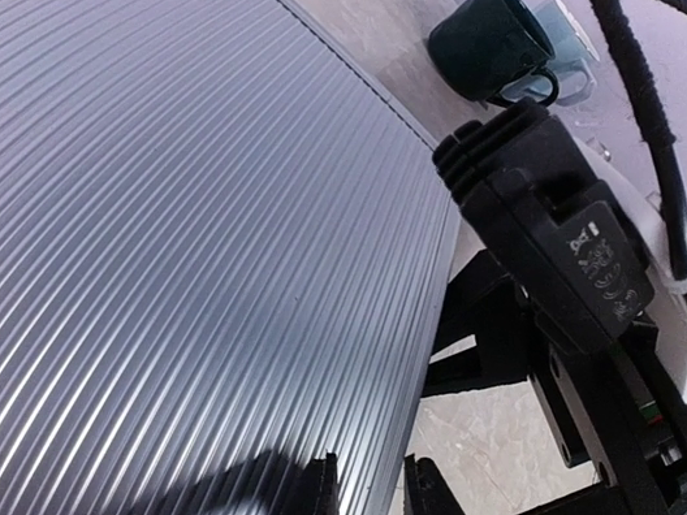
* **proximity winner the spot at <433, 85> vs the spot at <232, 388>:** the spot at <232, 388>
* **the spot at <631, 172> camera distance:** 55 cm
* **the spot at <375, 155> distance from viewpoint:** 16 cm
* **est. distance the spot at <453, 182> to the spot at <433, 85>:** 31 cm
